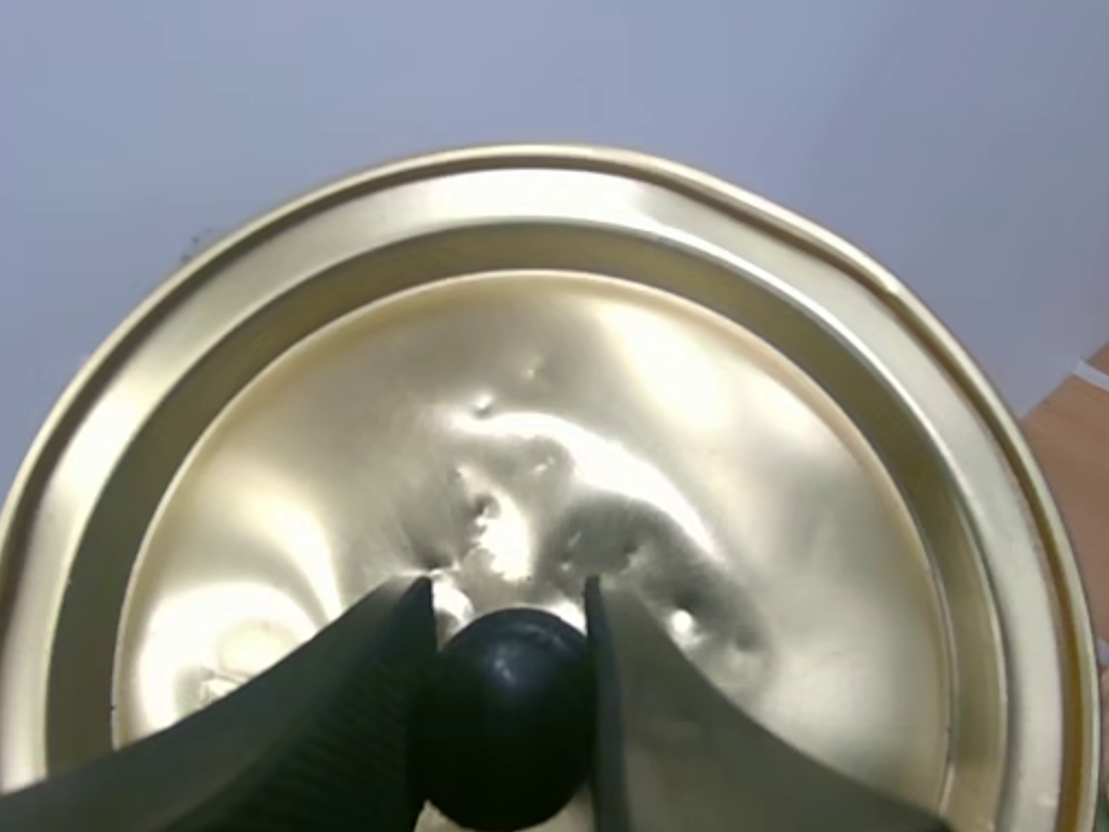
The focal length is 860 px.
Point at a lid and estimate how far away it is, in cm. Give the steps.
Position in the image: (511, 373)
Opposite edges: (33, 445), (1075, 568)
Size in pixels = sqrt((1075 - 33)^2 + (568 - 445)^2) = 1049 px
True size ≈ 16.2 cm
Distance from the camera = focal length * true size / size in pixels = 860 * 16.2 / 1049 = 13.3 cm
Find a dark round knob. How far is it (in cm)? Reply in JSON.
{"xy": [502, 714], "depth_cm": 10.7}
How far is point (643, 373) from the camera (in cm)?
14.4
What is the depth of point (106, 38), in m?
0.205
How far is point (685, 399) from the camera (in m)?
0.143
